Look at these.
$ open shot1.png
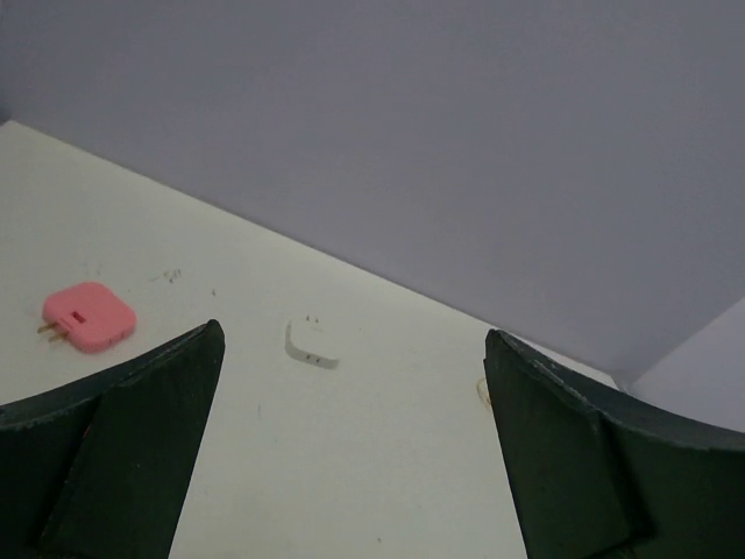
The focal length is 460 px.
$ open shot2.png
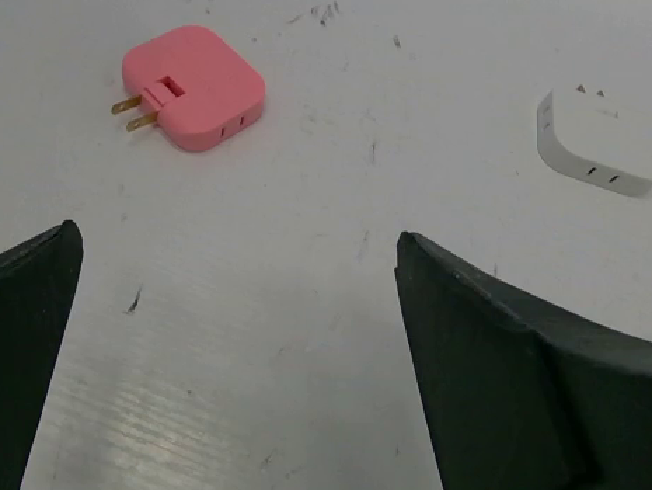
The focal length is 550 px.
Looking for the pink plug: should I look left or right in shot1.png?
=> Left.
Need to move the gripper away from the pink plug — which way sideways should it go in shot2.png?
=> Right.
